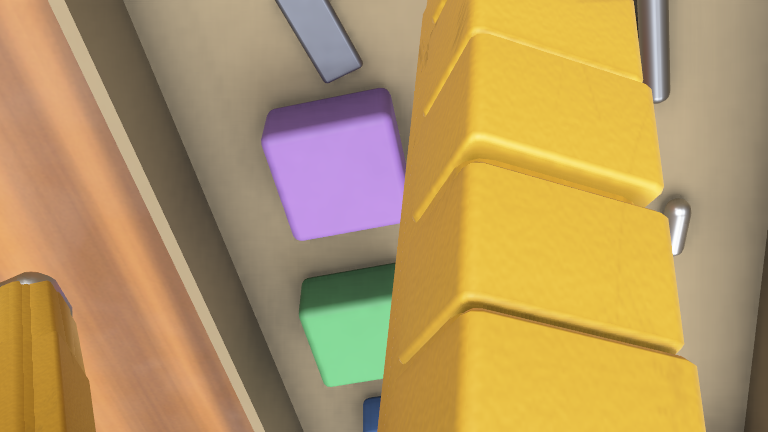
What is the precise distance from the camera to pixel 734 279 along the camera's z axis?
1.182 feet

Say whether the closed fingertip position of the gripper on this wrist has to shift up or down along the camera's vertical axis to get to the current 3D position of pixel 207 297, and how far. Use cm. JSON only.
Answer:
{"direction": "down", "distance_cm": 3.0}

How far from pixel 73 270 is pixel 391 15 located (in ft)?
0.640

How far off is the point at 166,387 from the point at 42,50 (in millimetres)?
193

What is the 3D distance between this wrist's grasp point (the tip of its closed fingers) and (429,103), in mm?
72

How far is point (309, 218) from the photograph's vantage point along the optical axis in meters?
0.300

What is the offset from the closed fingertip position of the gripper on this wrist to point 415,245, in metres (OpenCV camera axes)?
(0.008, -0.002, -0.080)

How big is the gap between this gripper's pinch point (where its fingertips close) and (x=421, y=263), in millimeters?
83

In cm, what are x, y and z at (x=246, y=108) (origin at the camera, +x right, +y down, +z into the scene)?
(-5.7, -4.4, 30.2)

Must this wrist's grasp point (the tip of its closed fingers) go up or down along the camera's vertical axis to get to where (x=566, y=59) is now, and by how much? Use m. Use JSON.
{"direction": "up", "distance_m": 0.017}

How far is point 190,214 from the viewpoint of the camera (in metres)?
0.304

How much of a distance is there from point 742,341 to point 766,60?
161mm

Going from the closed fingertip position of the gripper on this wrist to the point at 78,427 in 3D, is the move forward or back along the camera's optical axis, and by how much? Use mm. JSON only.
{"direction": "back", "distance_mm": 28}

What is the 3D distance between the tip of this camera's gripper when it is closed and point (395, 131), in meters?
0.147

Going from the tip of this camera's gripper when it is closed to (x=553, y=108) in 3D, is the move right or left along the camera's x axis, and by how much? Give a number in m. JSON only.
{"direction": "right", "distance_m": 0.019}

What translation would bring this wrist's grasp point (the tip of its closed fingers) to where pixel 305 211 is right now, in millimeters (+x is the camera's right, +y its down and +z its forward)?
(-27, -6, 157)

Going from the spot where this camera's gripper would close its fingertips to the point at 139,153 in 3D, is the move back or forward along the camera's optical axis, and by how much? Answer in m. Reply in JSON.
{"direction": "forward", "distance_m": 0.124}

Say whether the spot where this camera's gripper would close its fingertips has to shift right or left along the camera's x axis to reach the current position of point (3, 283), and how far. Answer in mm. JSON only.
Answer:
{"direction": "left", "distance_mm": 67}

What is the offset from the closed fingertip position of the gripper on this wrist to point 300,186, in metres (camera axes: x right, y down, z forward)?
(-0.028, -0.016, 0.150)

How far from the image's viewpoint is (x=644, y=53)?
0.282m
